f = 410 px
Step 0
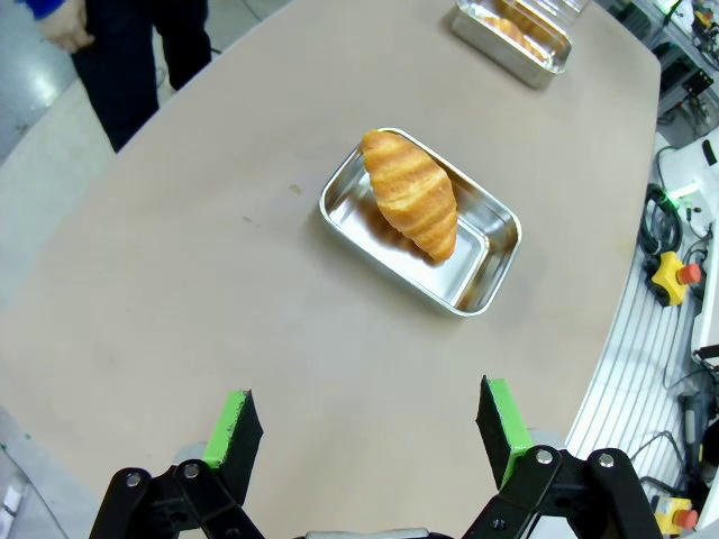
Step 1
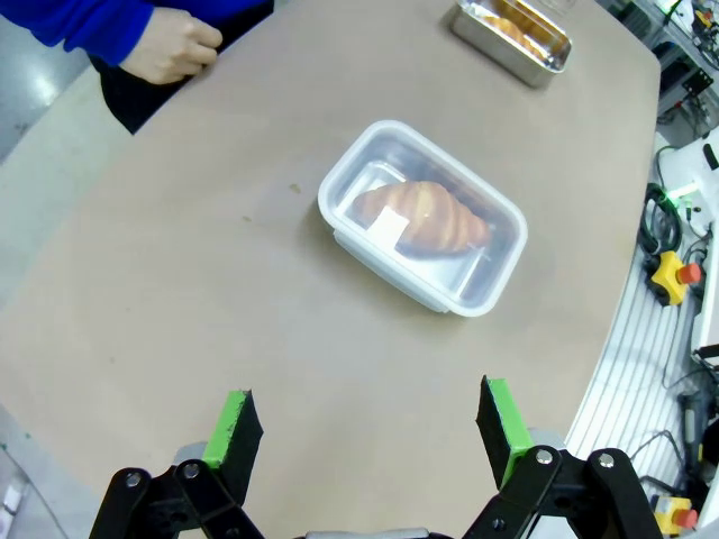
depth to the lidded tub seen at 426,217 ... 385 millimeters
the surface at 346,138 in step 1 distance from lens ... 436 millimeters
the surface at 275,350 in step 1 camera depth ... 368 millimeters
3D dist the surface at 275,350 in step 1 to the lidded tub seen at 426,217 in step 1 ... 190 millimeters
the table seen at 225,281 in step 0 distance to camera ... 373 millimeters
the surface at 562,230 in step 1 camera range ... 470 millimeters
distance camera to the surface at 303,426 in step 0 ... 357 millimeters
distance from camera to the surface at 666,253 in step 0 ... 638 millimeters
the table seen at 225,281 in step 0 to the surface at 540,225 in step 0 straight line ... 367 millimeters
